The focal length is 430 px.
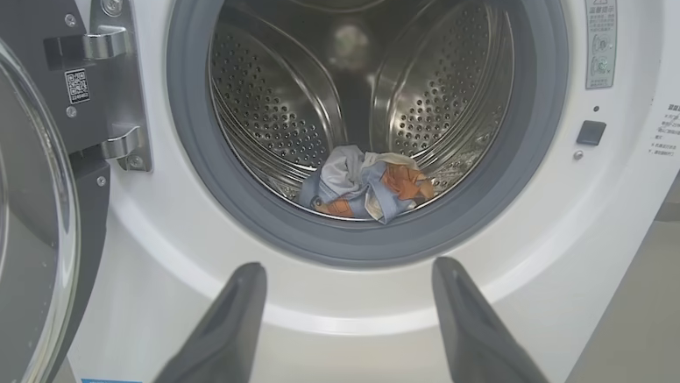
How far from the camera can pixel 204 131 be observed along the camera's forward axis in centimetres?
34.1

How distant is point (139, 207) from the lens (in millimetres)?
369

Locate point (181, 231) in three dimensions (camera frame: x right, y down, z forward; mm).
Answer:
(-140, 36, 384)

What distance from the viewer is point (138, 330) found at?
1.406ft

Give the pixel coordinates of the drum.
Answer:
[291, 107]

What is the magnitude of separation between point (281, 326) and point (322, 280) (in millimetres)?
62

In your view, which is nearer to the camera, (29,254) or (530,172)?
(29,254)

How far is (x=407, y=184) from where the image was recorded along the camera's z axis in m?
0.486

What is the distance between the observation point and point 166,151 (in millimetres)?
346

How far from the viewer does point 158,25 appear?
30.1cm

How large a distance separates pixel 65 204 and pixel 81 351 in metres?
0.331

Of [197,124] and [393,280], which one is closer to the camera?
[197,124]

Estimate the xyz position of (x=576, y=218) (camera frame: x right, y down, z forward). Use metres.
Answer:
(0.226, 0.026, 0.395)

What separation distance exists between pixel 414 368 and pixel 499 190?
22.5cm

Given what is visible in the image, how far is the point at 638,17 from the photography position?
12.11 inches

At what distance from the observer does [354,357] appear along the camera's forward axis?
0.456 m

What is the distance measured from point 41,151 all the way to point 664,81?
414 mm
